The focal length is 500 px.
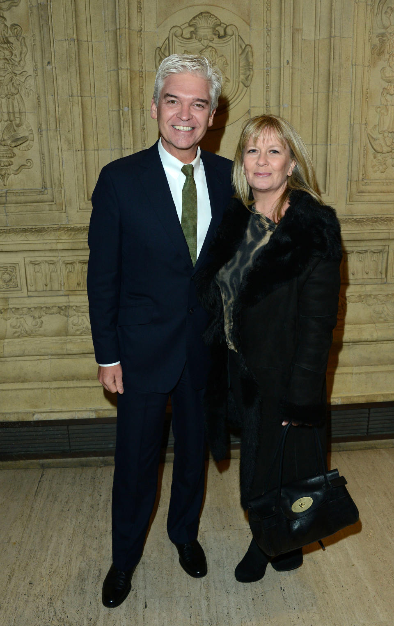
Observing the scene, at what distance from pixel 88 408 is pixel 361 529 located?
1841mm

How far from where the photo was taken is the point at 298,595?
227 centimetres

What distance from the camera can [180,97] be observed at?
1983 millimetres

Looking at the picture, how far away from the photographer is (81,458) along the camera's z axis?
10.8 feet

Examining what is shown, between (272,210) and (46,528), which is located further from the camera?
(46,528)

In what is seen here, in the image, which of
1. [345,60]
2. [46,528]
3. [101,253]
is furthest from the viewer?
[345,60]

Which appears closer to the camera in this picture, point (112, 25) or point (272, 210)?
point (272, 210)

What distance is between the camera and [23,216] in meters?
3.35

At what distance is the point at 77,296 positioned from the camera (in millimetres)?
3471

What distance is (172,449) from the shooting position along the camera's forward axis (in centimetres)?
333

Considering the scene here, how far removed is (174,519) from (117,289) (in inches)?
47.7

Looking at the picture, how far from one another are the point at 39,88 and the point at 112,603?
9.63 ft

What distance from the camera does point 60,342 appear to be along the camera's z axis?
346cm

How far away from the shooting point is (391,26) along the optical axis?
125 inches

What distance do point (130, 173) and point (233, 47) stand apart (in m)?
1.64

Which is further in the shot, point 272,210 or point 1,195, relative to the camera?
point 1,195

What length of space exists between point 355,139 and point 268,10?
968 mm

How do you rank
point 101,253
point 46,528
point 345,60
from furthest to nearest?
point 345,60 > point 46,528 > point 101,253

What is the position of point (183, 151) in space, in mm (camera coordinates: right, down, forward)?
(-55, -663, 2057)

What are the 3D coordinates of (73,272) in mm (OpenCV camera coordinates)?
(-852, -282, 3443)

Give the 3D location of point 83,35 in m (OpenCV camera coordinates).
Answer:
(-0.70, -1.71, 3.08)

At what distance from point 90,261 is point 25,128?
65.8 inches

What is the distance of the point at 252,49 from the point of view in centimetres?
315
